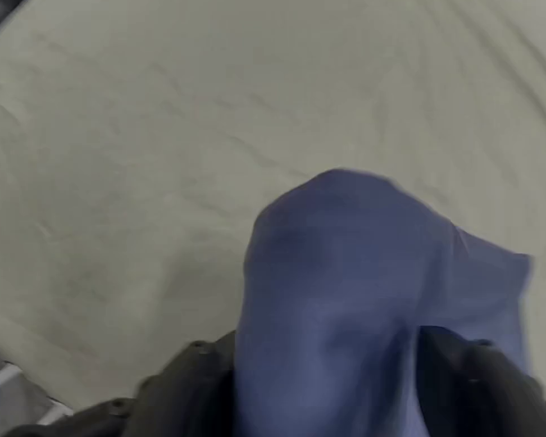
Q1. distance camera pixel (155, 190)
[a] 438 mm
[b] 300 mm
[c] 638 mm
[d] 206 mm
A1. d

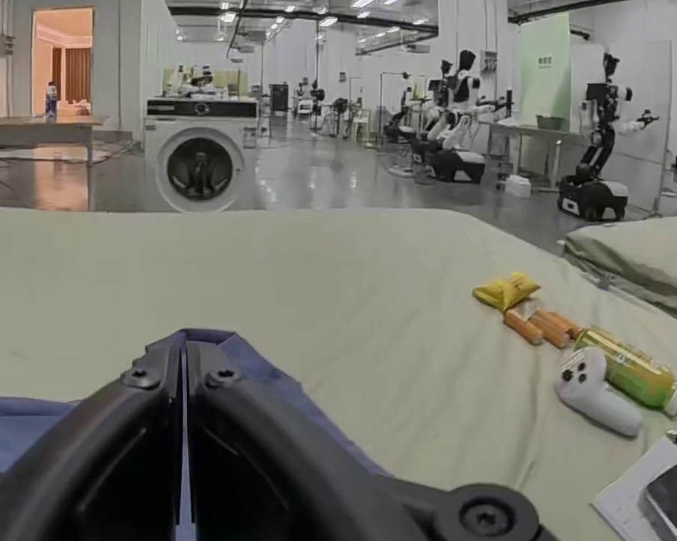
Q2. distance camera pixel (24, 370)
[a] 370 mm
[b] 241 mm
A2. a

